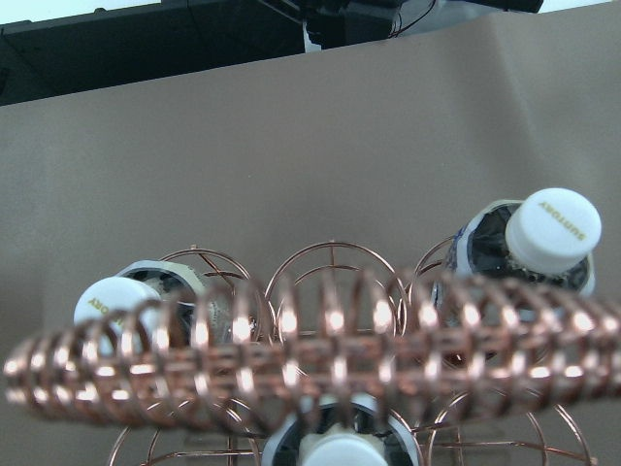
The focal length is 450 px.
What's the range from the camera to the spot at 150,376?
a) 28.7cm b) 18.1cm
b) 18.1cm

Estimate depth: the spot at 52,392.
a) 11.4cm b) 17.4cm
b) 17.4cm

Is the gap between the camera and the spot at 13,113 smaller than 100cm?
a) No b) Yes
b) Yes

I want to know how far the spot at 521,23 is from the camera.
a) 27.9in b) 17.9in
b) 17.9in

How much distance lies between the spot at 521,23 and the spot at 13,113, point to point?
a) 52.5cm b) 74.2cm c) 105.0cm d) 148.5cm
a) 52.5cm

